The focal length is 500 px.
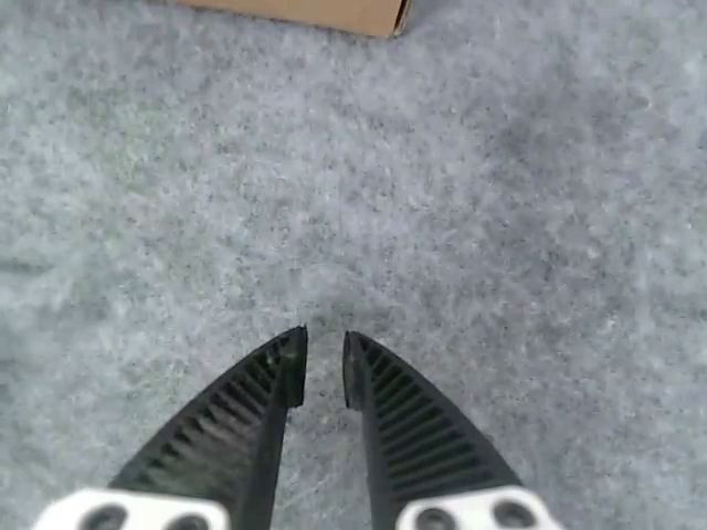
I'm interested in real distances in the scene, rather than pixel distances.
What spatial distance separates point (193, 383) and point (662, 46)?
0.568 ft

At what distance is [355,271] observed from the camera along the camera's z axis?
5.50 inches

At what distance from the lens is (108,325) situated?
132 millimetres

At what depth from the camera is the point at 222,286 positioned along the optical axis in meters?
0.136

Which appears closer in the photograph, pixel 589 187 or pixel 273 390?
pixel 273 390

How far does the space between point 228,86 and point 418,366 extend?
0.096 meters

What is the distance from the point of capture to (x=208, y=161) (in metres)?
0.140

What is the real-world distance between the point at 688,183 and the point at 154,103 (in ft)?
0.523

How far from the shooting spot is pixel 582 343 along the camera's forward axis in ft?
0.468

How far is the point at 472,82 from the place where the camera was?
0.150m

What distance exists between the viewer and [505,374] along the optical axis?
0.458 feet

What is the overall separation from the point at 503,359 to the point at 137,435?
0.328ft

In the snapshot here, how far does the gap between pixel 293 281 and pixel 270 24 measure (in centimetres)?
7.6

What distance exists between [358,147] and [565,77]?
0.067 meters

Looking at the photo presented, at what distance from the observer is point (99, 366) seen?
0.131 metres

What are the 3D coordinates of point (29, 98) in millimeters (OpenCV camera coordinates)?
(-93, -46, 138)

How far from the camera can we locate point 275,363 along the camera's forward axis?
0.112 meters

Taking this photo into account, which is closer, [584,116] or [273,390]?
[273,390]

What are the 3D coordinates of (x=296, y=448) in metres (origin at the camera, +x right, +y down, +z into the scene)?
(-0.018, 0.049, 0.132)

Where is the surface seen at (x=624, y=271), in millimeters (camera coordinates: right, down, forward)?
(76, 1, 146)
